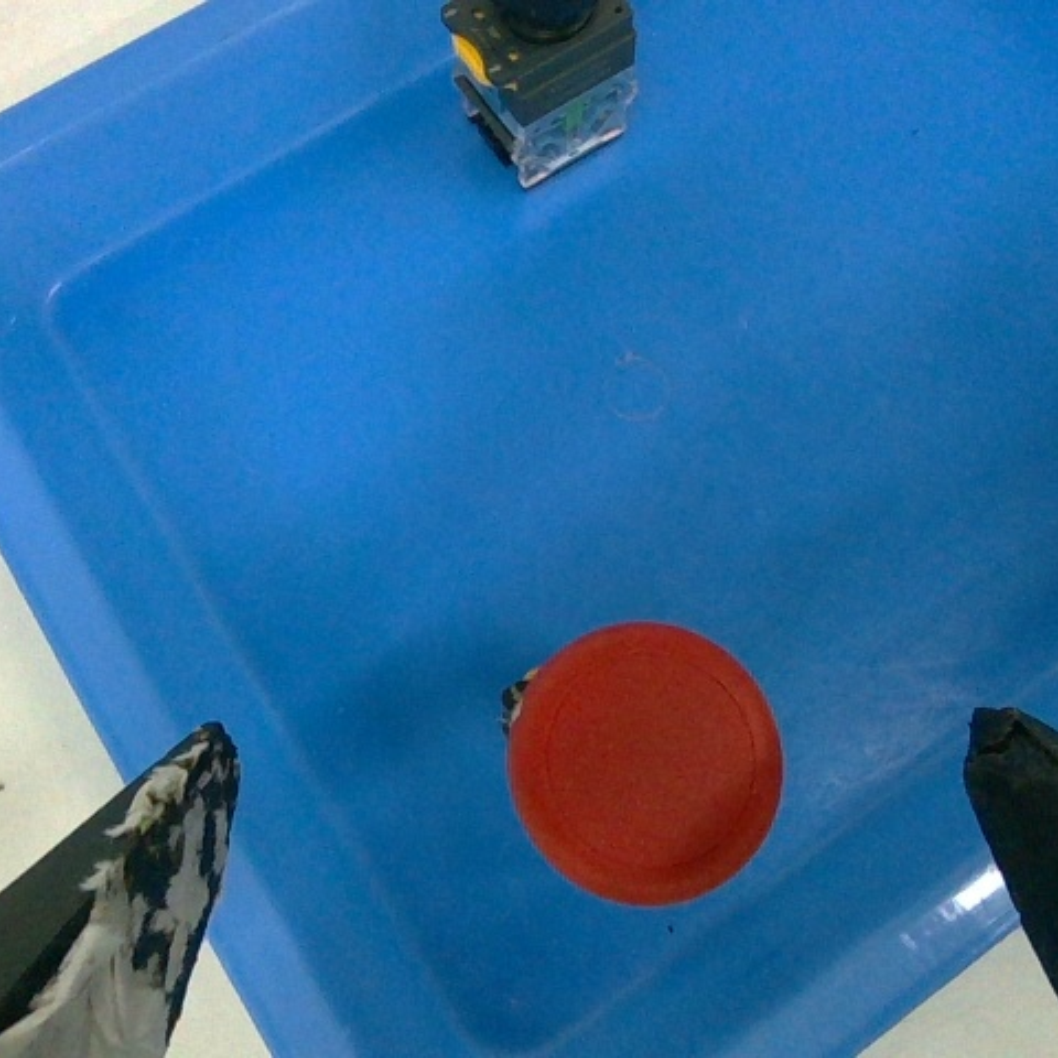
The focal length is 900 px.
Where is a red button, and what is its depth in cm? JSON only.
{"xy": [646, 743], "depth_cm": 11.8}
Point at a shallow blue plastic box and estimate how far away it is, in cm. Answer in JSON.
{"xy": [327, 419], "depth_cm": 21.1}
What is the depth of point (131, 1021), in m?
0.079
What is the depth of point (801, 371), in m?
0.212
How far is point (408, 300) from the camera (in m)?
0.218
